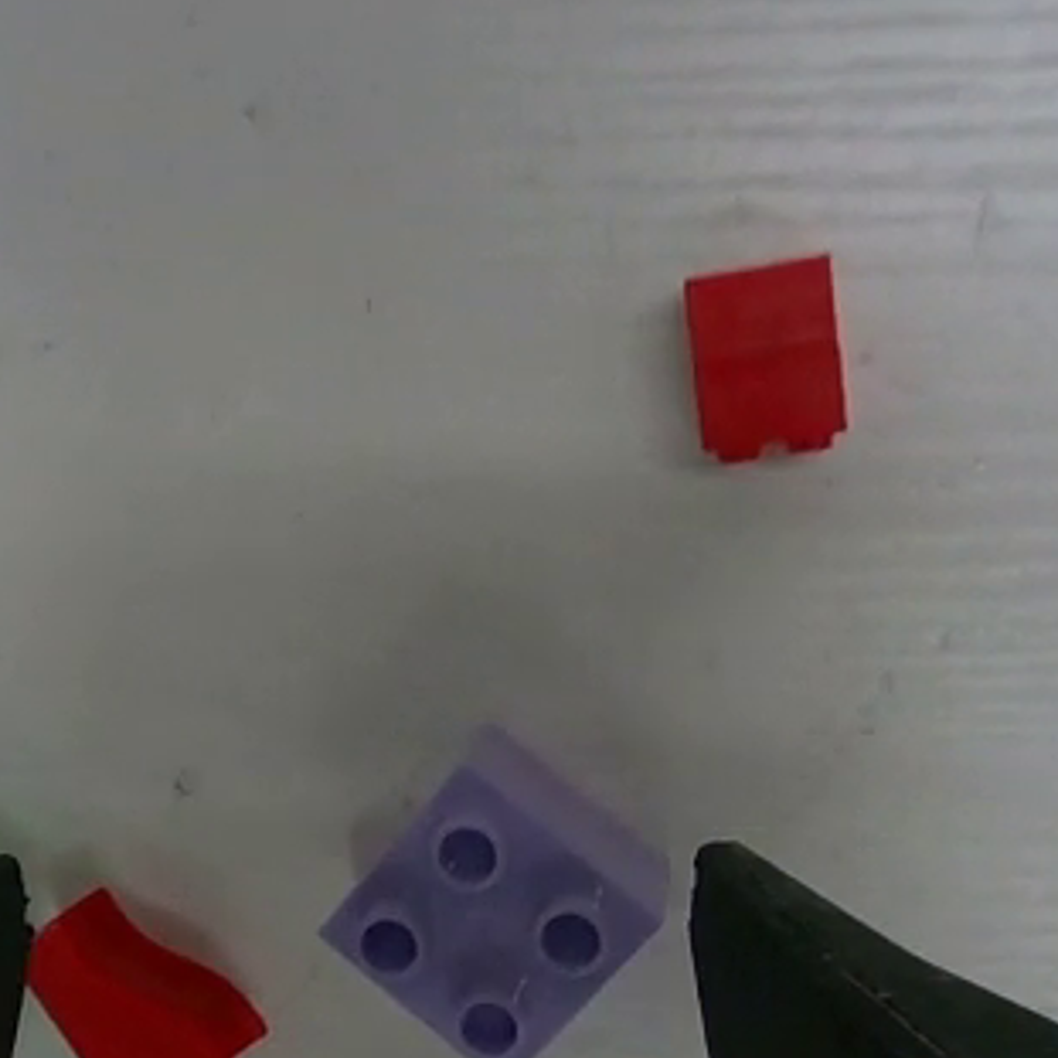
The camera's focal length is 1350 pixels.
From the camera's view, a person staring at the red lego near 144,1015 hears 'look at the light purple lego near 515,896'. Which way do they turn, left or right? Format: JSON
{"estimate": "right"}

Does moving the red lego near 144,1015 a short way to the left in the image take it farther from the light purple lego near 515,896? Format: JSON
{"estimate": "yes"}

